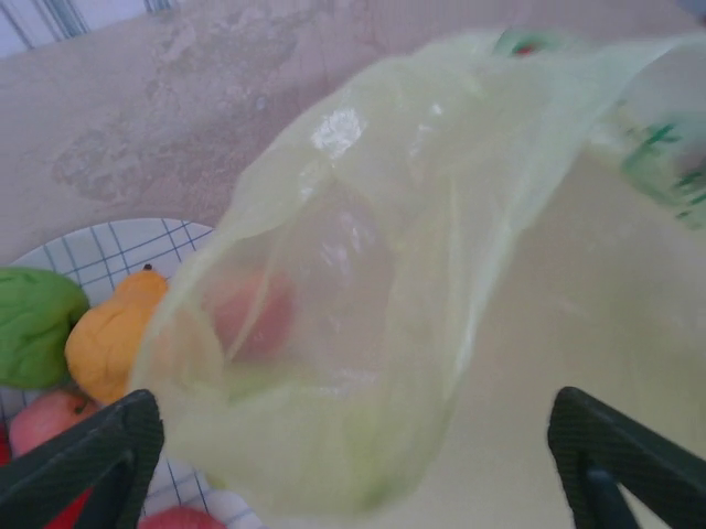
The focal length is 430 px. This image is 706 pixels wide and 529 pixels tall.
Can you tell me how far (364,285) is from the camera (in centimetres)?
32.5

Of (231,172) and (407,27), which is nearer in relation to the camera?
(231,172)

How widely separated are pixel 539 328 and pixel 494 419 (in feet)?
0.247

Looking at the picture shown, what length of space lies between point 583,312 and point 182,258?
0.978ft

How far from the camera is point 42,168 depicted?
33.9cm

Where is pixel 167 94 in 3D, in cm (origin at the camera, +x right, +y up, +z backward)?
(-16.1, 14.8, -37.8)

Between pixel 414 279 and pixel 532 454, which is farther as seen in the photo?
pixel 414 279

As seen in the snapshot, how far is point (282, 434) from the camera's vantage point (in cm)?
26.7

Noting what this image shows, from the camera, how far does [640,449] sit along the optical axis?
0.222ft

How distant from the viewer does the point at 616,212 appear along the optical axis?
0.357 m

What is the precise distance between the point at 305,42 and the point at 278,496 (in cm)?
38.9

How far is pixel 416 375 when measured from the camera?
11.85 inches

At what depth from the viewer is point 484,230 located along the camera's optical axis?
1.089ft

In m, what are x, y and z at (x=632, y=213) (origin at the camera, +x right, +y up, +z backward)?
(0.239, 0.041, -0.359)

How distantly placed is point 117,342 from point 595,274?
0.332 m

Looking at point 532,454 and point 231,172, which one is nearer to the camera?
point 532,454

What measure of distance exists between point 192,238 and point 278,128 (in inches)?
4.96

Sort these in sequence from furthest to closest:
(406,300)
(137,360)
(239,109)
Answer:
(239,109)
(406,300)
(137,360)

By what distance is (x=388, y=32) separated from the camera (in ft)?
1.412

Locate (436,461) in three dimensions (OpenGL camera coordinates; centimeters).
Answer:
(5.6, -12.6, -27.1)

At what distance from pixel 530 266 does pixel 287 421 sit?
213 millimetres

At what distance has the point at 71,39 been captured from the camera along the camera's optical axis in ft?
1.299

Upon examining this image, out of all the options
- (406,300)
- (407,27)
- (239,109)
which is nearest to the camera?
(406,300)
